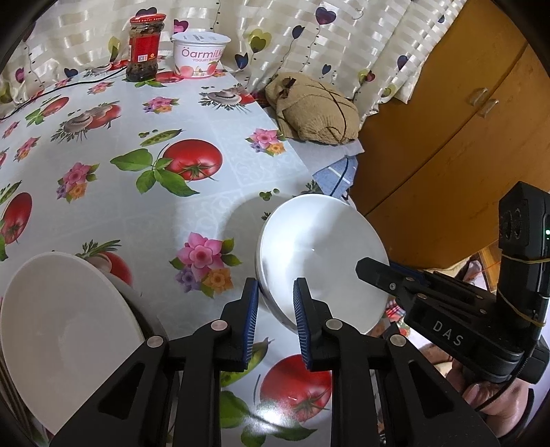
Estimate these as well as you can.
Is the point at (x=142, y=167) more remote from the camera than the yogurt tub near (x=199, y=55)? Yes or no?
No
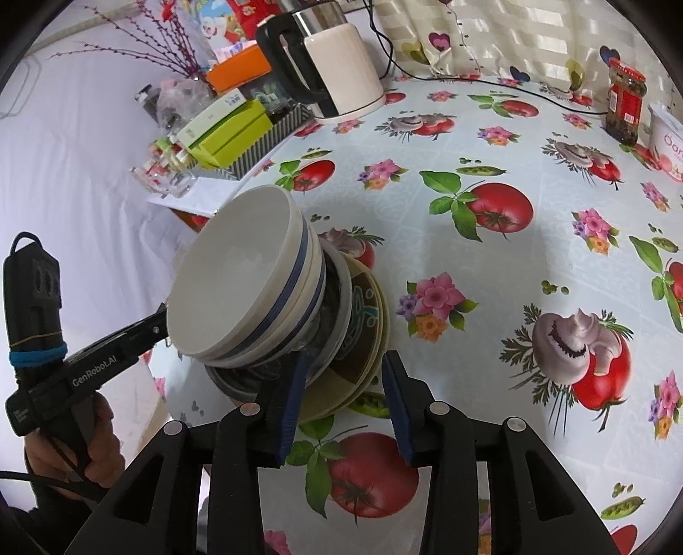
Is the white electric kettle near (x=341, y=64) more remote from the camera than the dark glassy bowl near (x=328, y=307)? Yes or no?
Yes
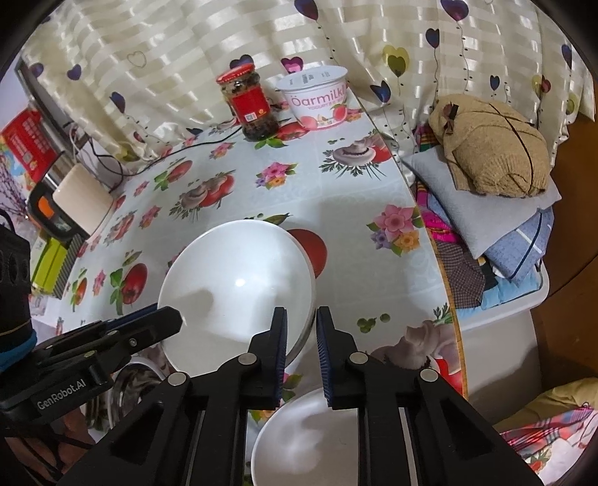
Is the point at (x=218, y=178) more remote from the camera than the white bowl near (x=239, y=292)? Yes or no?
Yes
